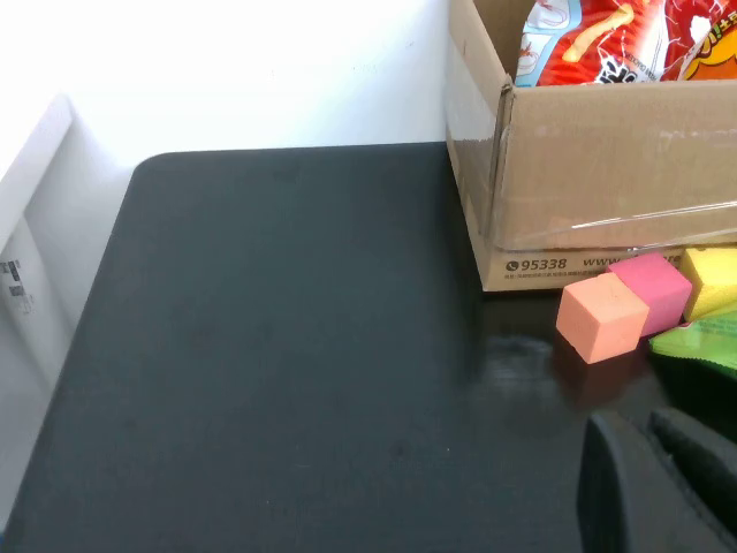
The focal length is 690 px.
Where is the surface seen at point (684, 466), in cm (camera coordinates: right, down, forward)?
(4.3, 2.4, 9.3)

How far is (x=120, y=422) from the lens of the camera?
15.23 inches

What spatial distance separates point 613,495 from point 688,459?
11mm

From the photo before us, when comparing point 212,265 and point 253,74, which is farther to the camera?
point 253,74

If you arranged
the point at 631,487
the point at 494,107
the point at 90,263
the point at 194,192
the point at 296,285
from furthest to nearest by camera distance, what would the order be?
the point at 90,263, the point at 194,192, the point at 296,285, the point at 494,107, the point at 631,487

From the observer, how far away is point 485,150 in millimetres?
424

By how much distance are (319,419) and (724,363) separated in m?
0.23

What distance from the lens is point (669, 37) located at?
0.44m

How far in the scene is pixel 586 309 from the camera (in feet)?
1.33

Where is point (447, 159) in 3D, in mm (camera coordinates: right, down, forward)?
(71, -109, 595)

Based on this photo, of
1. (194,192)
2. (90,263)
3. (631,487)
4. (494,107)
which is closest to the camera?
(631,487)

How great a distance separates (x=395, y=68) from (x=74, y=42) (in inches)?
10.26

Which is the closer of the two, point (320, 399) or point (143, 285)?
point (320, 399)

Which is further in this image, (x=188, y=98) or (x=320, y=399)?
(x=188, y=98)

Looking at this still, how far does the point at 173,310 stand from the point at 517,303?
225mm

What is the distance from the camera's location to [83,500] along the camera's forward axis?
13.78 inches

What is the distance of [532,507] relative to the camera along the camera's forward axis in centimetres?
34.4

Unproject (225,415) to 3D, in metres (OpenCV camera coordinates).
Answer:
(-0.078, 0.072, 0.390)

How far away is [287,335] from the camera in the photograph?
43.7 cm

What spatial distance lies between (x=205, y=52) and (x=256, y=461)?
1.180 feet

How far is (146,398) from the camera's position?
0.40 meters

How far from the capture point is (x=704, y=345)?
406mm

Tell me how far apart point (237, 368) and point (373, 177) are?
22.7 cm
